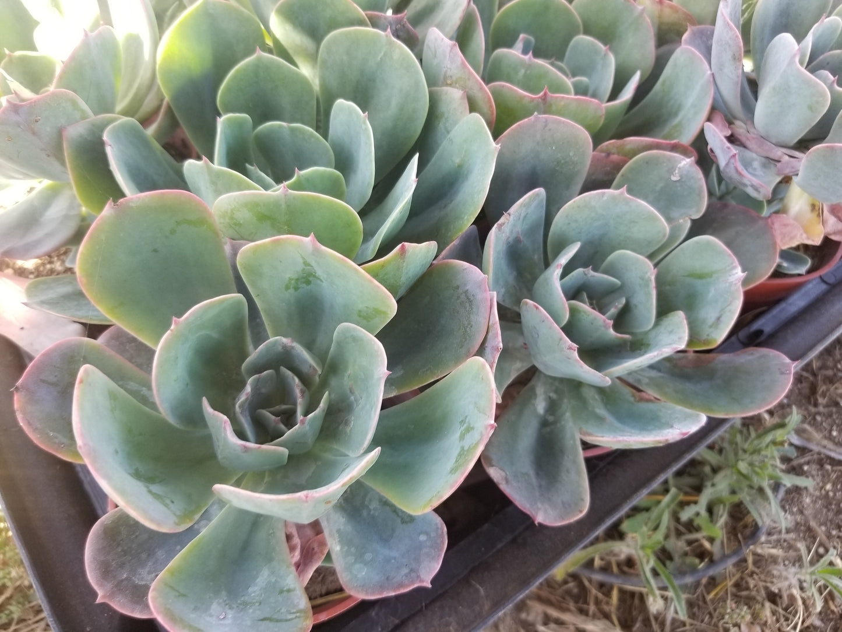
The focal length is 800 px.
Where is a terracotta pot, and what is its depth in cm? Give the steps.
Pixel: (333, 607)
Opposite edges: (313, 615), (359, 598)
Apparent span = sqrt((359 - 313)**2 + (615 - 598)**2) = 49 px
Real span ~ 2.0 cm
Depth = focal length * real span / apparent span = 800 * 2.0 / 49 = 32.7 cm
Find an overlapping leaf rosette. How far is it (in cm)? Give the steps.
Pixel: (607, 314)
Opposite edges: (584, 129), (587, 506)
Apparent span = sqrt((587 - 584)**2 + (506 - 129)**2) = 377 px
Real span ~ 15.4 cm
Depth = focal length * real span / apparent span = 800 * 15.4 / 377 = 32.7 cm
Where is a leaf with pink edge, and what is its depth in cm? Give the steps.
Pixel: (144, 456)
Opposite edges: (77, 392), (203, 510)
Apparent span = sqrt((203 - 77)**2 + (510 - 392)**2) = 173 px
Real span ~ 5.4 cm
Depth = focal length * real span / apparent span = 800 * 5.4 / 173 = 25.0 cm
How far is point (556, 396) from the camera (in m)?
0.34
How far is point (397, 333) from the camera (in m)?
0.30
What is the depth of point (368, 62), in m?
0.30
